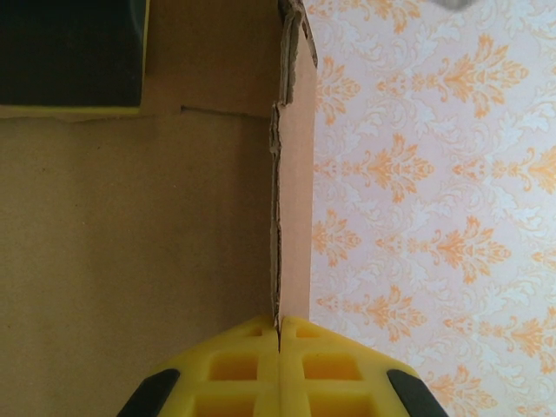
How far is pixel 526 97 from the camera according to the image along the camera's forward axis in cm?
25.4

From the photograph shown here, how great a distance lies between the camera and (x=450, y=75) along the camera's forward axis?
27.1 cm

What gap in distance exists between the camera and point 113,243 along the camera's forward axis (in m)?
0.151

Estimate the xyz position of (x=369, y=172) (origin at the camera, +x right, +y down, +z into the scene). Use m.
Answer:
(0.081, -0.031, 0.313)

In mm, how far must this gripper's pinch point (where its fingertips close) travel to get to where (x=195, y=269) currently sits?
58

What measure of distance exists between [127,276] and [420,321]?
0.276m

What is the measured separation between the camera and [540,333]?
0.282 m

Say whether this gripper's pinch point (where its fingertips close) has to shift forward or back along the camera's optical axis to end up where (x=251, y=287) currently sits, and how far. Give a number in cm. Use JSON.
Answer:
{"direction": "forward", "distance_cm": 3.9}

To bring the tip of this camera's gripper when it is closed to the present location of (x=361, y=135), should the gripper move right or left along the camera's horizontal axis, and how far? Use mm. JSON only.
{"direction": "right", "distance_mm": 73}

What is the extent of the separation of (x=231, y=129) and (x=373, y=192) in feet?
0.718

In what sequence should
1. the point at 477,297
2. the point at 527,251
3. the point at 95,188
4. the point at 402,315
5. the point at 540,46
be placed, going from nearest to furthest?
the point at 95,188 < the point at 540,46 < the point at 527,251 < the point at 477,297 < the point at 402,315

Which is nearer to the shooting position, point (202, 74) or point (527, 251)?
point (202, 74)

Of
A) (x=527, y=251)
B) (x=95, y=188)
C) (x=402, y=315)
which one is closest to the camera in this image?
(x=95, y=188)

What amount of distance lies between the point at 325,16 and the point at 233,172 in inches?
9.45

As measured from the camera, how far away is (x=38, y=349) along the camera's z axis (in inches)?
6.16

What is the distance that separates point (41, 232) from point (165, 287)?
0.218ft

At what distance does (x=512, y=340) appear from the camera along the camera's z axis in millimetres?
292

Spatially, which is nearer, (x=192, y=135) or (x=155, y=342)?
(x=192, y=135)

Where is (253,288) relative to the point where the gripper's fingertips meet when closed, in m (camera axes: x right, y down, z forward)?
(-0.011, -0.003, 0.038)

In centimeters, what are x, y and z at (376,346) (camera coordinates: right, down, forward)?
(9.7, 14.4, 34.6)

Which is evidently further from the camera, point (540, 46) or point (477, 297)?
point (477, 297)

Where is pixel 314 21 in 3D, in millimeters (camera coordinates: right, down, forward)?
(30, -166, 304)

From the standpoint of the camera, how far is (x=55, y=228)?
155mm

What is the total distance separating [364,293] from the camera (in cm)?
33.9

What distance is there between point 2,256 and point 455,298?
328 mm

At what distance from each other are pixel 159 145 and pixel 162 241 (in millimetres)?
41

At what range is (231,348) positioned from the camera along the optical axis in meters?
0.073
